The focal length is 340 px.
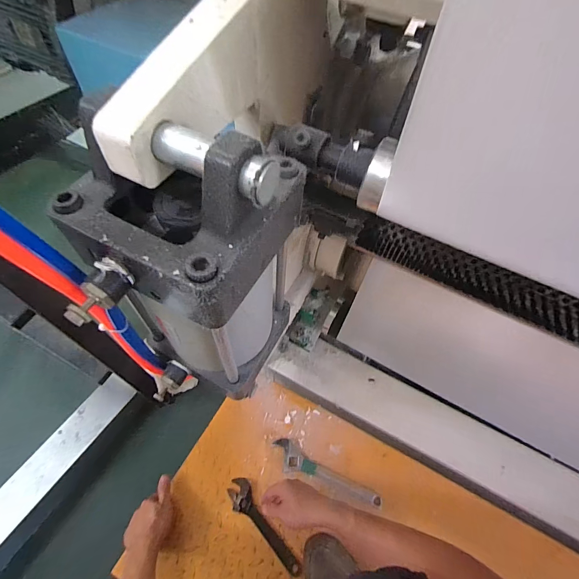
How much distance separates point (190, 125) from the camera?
0.233 metres

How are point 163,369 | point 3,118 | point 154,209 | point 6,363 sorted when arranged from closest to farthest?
point 154,209 < point 163,369 < point 6,363 < point 3,118

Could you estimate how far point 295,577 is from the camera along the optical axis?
1.998 feet

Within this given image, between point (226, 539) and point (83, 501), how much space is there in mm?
545

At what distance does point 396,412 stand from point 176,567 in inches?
22.46

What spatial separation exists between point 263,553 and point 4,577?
694mm

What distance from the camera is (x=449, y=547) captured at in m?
0.444

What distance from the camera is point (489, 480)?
809 millimetres

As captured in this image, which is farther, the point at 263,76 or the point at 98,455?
the point at 98,455

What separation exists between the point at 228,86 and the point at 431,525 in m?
0.810

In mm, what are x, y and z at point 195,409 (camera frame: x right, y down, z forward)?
(-307, 394, 1099)

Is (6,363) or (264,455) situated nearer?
(264,455)

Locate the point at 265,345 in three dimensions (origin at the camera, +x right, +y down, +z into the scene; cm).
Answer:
(-3.0, 7.0, 41.8)

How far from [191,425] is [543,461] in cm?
99.0

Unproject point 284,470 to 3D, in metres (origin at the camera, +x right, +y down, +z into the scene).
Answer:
(-0.011, 0.378, 0.702)

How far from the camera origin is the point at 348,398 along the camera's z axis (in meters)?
0.875

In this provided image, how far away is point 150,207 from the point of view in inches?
10.02

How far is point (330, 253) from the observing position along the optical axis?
2.244ft

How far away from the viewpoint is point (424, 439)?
829mm

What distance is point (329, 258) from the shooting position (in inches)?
27.33

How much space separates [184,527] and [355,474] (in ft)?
1.168

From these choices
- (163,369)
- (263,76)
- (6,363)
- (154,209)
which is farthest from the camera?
(6,363)

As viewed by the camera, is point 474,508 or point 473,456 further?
point 473,456
